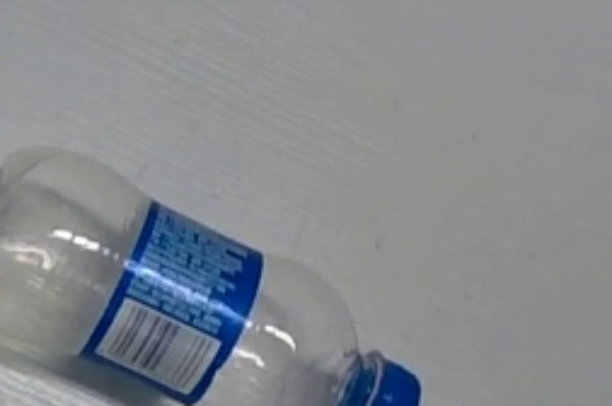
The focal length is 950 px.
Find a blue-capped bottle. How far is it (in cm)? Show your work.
Position in the image: (85, 267)
Edges: (166, 396), (223, 236)
Size in pixels = √((223 − 166)² + (396 − 236)²) = 170 px
Real size ≈ 5.4 cm
Distance from the camera = focal length × real size ÷ size in pixels = 950 × 5.4 ÷ 170 = 30.2 cm
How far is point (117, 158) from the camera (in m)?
0.351
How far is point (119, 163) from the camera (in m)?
0.352
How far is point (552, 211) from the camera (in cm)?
40.3
